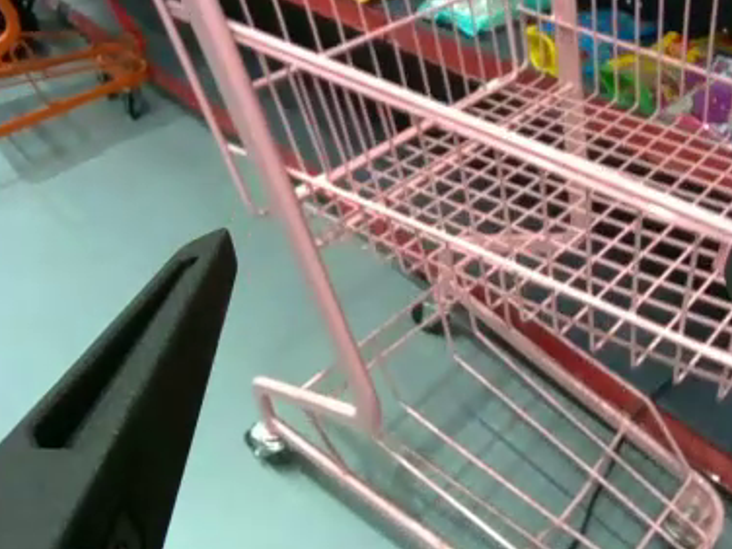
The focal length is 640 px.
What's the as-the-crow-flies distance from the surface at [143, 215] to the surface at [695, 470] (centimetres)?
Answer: It's about 122.0 centimetres.
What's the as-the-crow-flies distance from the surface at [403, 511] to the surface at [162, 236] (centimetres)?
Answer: It's about 83.6 centimetres.
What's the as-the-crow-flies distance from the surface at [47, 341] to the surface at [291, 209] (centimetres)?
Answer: It's about 96.8 centimetres.
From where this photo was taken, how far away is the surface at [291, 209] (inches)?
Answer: 19.0 inches from the camera.
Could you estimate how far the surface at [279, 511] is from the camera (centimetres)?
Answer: 93.4 centimetres.
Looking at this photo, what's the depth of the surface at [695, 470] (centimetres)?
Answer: 83.3 centimetres from the camera.
